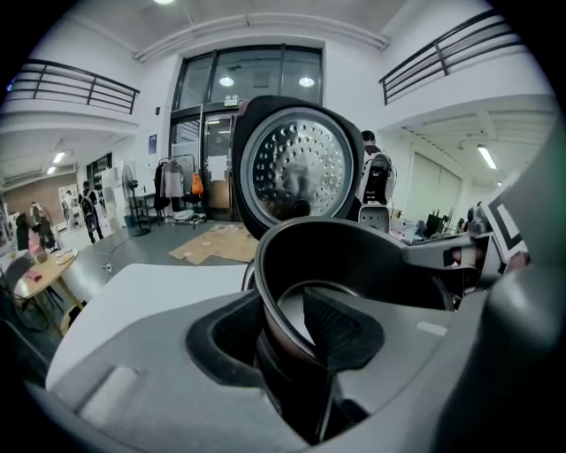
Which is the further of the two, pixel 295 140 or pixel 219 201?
pixel 219 201

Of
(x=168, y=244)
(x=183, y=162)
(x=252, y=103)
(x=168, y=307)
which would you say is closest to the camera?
(x=252, y=103)

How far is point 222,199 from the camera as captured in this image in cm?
289.3

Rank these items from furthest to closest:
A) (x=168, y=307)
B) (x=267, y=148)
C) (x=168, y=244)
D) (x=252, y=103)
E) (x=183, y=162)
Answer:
1. (x=183, y=162)
2. (x=168, y=244)
3. (x=168, y=307)
4. (x=267, y=148)
5. (x=252, y=103)

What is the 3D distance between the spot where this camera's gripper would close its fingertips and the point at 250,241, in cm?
219.3

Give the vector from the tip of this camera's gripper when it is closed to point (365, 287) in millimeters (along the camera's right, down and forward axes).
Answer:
(106, 31, 44)

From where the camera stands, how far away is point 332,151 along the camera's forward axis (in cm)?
23.0

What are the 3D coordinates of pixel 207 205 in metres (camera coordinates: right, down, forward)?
(-1.784, -0.457, 2.951)

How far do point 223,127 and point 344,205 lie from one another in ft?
10.47

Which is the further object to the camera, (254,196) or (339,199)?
(339,199)

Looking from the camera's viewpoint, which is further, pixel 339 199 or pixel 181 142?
pixel 181 142

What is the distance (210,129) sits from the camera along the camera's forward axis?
2.34m

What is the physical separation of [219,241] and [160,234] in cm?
135.2

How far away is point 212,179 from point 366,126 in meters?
3.48

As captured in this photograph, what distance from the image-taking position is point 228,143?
8.104ft

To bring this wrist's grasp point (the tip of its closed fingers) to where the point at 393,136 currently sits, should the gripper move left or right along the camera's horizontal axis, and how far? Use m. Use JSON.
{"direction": "right", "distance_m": 2.442}

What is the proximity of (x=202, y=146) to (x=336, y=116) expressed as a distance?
3296 mm

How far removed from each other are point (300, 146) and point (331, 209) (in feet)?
0.49

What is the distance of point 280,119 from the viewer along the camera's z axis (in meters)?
0.17

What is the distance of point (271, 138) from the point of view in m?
0.19

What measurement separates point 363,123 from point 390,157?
943 millimetres

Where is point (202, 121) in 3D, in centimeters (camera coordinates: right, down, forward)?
(-171.4, -224.9, 222.4)

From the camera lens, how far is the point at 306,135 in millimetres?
203

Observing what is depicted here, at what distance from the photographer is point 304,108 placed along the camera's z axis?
0.565ft

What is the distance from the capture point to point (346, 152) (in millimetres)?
237

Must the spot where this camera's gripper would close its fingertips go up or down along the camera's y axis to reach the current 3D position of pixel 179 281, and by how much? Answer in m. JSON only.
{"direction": "down", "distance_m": 0.142}

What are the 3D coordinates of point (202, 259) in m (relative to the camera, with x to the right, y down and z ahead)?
(-1.069, 0.471, 1.610)
